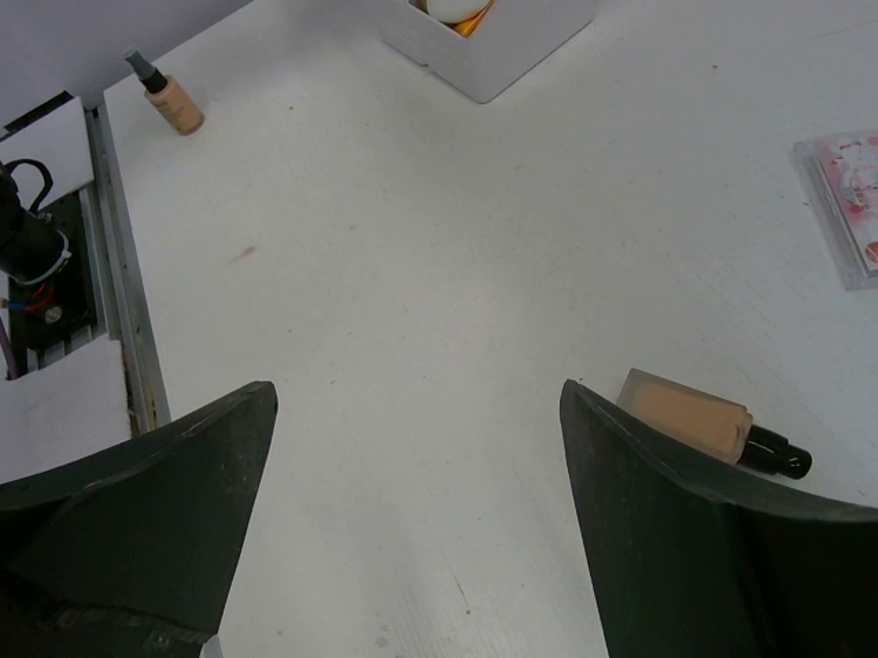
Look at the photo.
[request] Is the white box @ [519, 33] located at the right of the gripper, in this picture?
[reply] Yes
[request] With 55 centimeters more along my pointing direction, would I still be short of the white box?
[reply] No
